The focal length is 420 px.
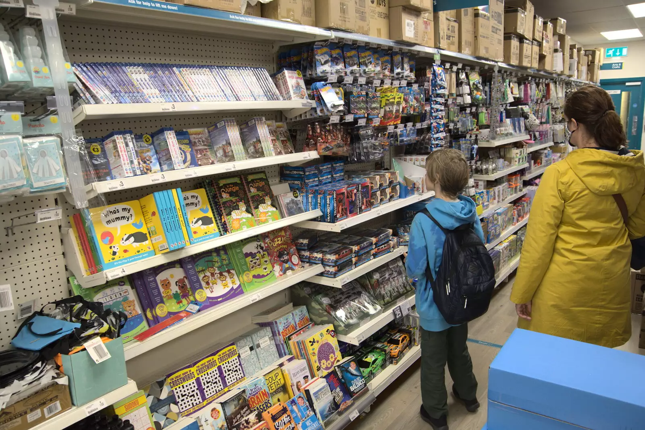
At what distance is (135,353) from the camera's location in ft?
5.91

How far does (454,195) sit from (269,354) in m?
1.44

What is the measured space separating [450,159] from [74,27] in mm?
1956

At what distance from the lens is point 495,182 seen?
535cm

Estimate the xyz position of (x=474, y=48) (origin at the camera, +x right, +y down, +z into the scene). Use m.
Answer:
(1.51, -1.65, 4.21)

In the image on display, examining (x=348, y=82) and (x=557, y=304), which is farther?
(x=348, y=82)

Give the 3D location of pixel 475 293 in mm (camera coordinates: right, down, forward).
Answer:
(864, 442, 2387)

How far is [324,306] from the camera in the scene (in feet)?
9.44

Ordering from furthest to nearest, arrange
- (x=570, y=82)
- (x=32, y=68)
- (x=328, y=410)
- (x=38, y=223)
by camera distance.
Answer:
1. (x=570, y=82)
2. (x=328, y=410)
3. (x=38, y=223)
4. (x=32, y=68)

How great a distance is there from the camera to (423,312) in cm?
253

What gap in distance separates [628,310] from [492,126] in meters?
2.94

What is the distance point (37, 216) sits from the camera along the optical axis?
1495 mm

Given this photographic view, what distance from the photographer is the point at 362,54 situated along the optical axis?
2910mm

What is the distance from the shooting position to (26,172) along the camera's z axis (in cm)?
141

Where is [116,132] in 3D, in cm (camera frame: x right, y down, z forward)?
(-88, -35, 182)

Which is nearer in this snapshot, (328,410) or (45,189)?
(45,189)

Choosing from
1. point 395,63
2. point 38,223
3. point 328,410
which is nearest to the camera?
point 38,223

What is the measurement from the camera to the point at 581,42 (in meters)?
10.7

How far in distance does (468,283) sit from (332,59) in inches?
62.5

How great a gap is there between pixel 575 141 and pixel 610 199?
35cm

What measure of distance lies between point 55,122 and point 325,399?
1.99 m

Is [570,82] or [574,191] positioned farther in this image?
[570,82]

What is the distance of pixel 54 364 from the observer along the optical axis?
1466mm
